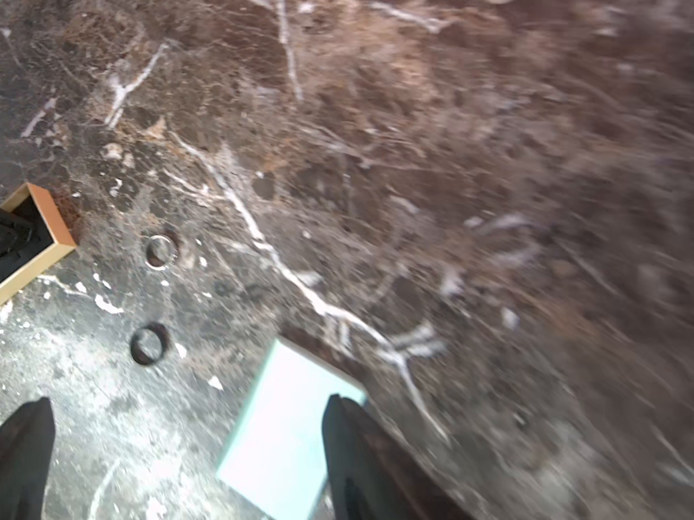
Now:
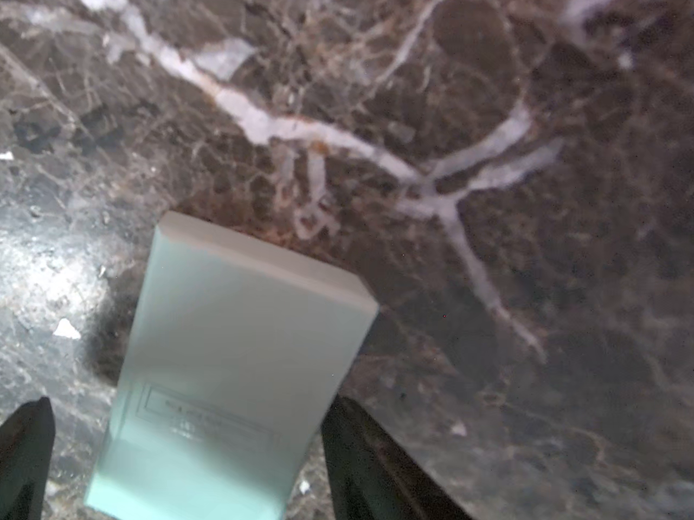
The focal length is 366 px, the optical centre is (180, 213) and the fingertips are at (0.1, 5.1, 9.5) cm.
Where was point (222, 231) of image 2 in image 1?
[301, 348]
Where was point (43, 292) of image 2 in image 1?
[208, 361]
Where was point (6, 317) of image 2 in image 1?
[186, 370]
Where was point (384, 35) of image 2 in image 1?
[373, 283]
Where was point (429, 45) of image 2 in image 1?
[391, 291]
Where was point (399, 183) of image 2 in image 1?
[378, 343]
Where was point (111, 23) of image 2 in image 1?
[265, 254]
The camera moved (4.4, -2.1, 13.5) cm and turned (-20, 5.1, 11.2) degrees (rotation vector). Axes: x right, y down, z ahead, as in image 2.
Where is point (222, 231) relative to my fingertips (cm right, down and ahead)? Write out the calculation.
Same point in image 1: (301, 348)
Lens distortion: small
Without the rotation = (301, 348) rotated by (20, -5.1, -11.2) degrees = (270, 193)
Parallax in x = 270 − 222 = 48 px
Pixels from centre = 270 − 180 = 90 px
Depth = (focal length × move right − pixels from centre × move ahead) ÷ parallax = (366 × 4.4 − 90 × 13.5) ÷ 48 = (1610.4 − 1215) ÷ 48 = 395.4 ÷ 48 = 8.2 cm
Right of the camera = (x − centre x) × depth ÷ focal length = (222 − 180) × 8.2 ÷ 366 = 0.9 cm
Down from the camera = (y − centre y) × depth ÷ focal length = (231 − 213) × 8.2 ÷ 366 = 0.4 cm
From the fingertips = (right, down, depth) − fingertips = (0.9, 0.4, 8.2) − (0.1, 5.1, 9.5) = (0.8, -4.7, -1.3) cm
Is that point where the fingertips would close? no
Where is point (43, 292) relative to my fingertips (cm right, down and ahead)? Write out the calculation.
Same point in image 1: (208, 361)
Lens distortion: small
Without the rotation = (208, 361) rotated by (20, -5.1, -11.2) degrees = (189, 222)
Parallax in x = 189 − 43 = 146 px
Pixels from centre = 189 − 180 = 9 px
Depth = (focal length × move right − pixels from centre × move ahead) ÷ parallax = (366 × 4.4 − 9 × 13.5) ÷ 146 = (1610.4 − 121.5) ÷ 146 = 1488.9 ÷ 146 = 10.2 cm
Right of the camera = (x − centre x) × depth ÷ focal length = (43 − 180) × 10.2 ÷ 366 = -3.8 cm
Down from the camera = (y − centre y) × depth ÷ focal length = (292 − 213) × 10.2 ÷ 366 = 2.2 cm
From the fingertips = (right, down, depth) − fingertips = (-3.8, 2.2, 10.2) − (0.1, 5.1, 9.5) = (-3.9, -2.9, 0.7) cm
Is that point where the fingertips would close? no
